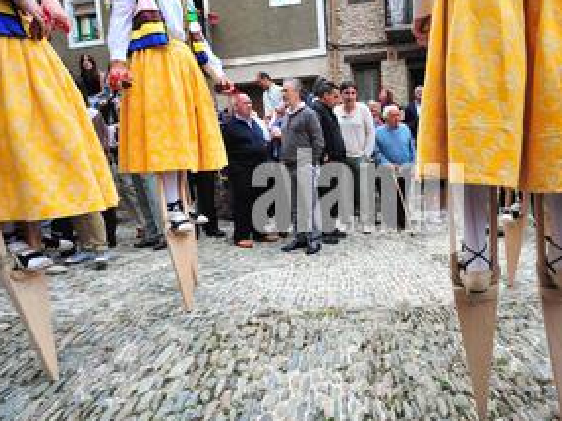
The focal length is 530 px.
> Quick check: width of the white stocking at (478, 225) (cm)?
10.6 centimetres.
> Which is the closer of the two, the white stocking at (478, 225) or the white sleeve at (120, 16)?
The white stocking.
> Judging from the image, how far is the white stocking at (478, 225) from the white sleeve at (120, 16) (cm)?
229.5 centimetres.
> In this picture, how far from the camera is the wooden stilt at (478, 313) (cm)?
180.8 centimetres.
